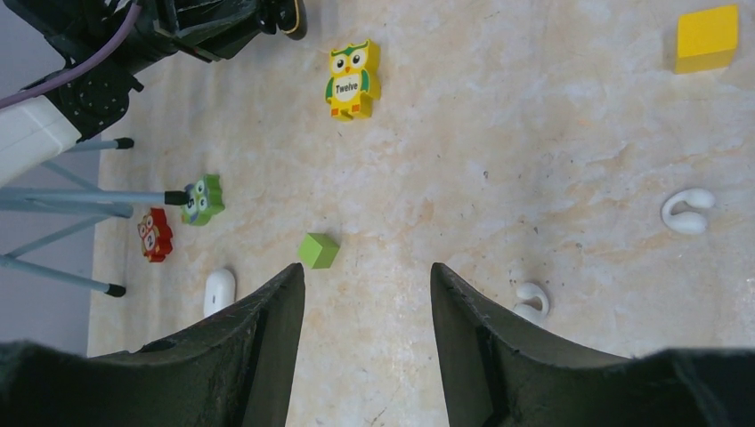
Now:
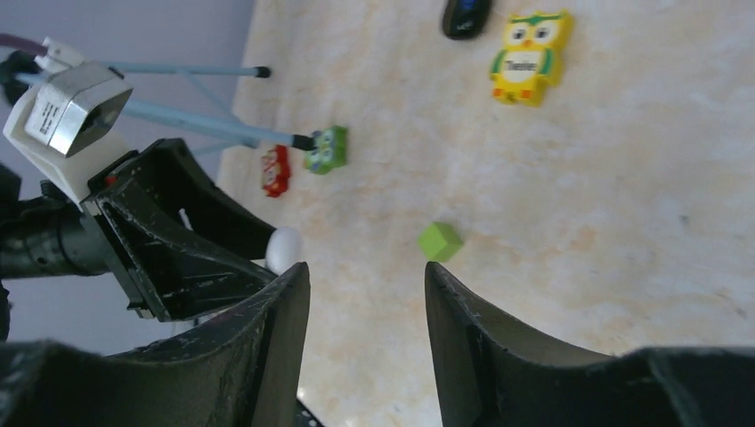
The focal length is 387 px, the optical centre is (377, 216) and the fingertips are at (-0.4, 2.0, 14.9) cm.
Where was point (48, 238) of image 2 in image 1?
out of view
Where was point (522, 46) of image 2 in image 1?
[344, 72]
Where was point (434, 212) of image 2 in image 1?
[310, 226]
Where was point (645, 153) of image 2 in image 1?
[449, 133]
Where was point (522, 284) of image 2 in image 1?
[392, 263]
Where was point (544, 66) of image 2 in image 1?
[363, 83]
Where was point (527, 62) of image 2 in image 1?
[350, 83]
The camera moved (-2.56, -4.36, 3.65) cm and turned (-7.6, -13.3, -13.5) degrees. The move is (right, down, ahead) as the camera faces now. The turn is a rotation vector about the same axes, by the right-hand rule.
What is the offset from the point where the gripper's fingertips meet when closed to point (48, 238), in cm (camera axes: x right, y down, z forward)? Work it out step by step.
Same point in image 1: out of view, so can't triangulate
Depth by eye ≈ 24.2 cm
Right of the camera ≈ -21.0 cm
Down from the camera ≈ 1.4 cm
Offset = (right, down, depth) − fingertips = (-21.0, 1.4, 24.2) − (-0.4, 2.0, 14.9) = (-20.6, -0.6, 9.3) cm
Would the fingertips close on that exact spot? no
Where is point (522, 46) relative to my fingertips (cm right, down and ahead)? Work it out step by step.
Same point in image 1: (344, 72)
Lens distortion: small
Without the rotation = (344, 72) rotated by (7.6, 13.3, 13.5) degrees = (478, 14)
Disparity in x = 478 − 522 = -44 px
Pixels from centre = 478 − 377 = 101 px
Depth = (focal length × move right − pixels from centre × move ahead) / disparity = (387 × (-2.56) − 101 × 3.65) / (-44) = (-990.72 − 368.65) / (-44) = -1359.37 / (-44) = 30.9 cm
Right of the camera ≈ 11.7 cm
Down from the camera ≈ -13.7 cm
Offset = (right, down, depth) − fingertips = (11.7, -13.7, 30.9) − (-0.4, 2.0, 14.9) = (12.1, -15.7, 16.0) cm
Would the fingertips close on that exact spot? no
